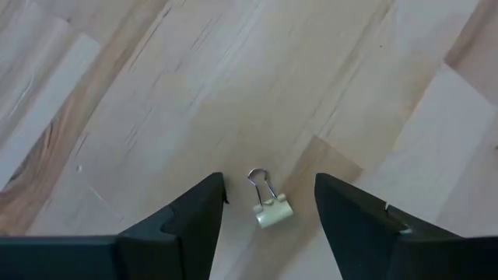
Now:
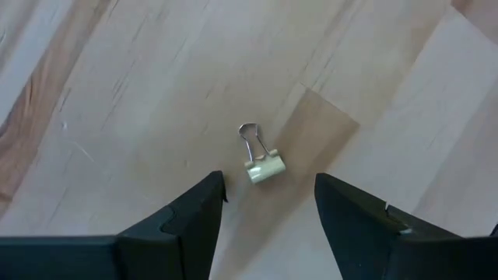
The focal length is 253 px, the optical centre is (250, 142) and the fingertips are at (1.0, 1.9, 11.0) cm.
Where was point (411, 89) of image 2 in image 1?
[411, 137]
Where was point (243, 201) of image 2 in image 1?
[251, 244]
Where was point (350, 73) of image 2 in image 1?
[354, 121]
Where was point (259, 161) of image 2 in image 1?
[267, 206]
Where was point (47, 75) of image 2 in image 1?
[68, 120]
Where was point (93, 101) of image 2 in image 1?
[109, 145]
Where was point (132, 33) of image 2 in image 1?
[151, 82]
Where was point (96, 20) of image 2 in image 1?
[117, 70]
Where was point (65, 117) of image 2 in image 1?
[81, 161]
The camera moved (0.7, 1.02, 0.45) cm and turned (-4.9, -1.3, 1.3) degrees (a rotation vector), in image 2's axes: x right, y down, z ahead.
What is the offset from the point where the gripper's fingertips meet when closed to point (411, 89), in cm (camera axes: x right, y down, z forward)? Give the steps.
Same point in image 1: (411, 137)
Lens distortion: small
Corrected for the turn = (411, 137) rotated by (4.9, 1.3, -1.3) degrees = (420, 111)
Disparity in y = 111 − 89 = 22 px
Pixels from centre = 111 − 142 = -31 px
Depth = (focal length × move down − pixels from centre × move ahead) ÷ disparity = (253 × 1.02 − (-31) × 0.45) ÷ 22 = (258.06 − (-13.95)) ÷ 22 = 272.01 ÷ 22 = 12.4 cm
Right of the camera = (x − centre x) × depth ÷ focal length = (411 − 250) × 12.4 ÷ 253 = 7.9 cm
Down from the camera = (y − centre y) × depth ÷ focal length = (89 − 142) × 12.4 ÷ 253 = -2.6 cm
Offset = (right, down, depth) − fingertips = (7.9, -2.6, 12.4) − (1.0, 1.9, 11.0) = (6.9, -4.5, 1.4) cm
Between the fingers? no
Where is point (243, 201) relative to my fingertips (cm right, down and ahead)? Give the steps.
Same point in image 1: (251, 244)
Lens distortion: small
Corrected for the turn = (251, 244) rotated by (4.9, 1.3, -1.3) degrees = (259, 220)
Disparity in y = 220 − 201 = 19 px
Pixels from centre = 220 − 142 = 78 px
Depth = (focal length × move down − pixels from centre × move ahead) ÷ disparity = (253 × 1.02 − 78 × 0.45) ÷ 19 = (258.06 − 35.1) ÷ 19 = 222.96 ÷ 19 = 11.7 cm
Right of the camera = (x − centre x) × depth ÷ focal length = (243 − 250) × 11.7 ÷ 253 = -0.3 cm
Down from the camera = (y − centre y) × depth ÷ focal length = (201 − 142) × 11.7 ÷ 253 = 2.7 cm
Offset = (right, down, depth) − fingertips = (-0.3, 2.7, 11.7) − (1.0, 1.9, 11.0) = (-1.3, 0.8, 0.7) cm
Between the fingers? maybe
